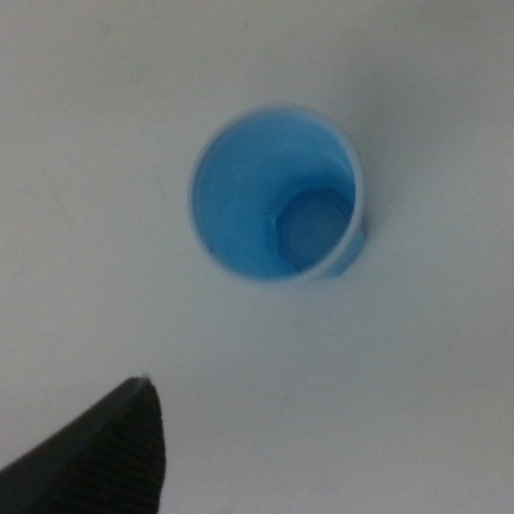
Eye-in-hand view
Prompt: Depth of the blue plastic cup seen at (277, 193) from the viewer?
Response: 0.309 m

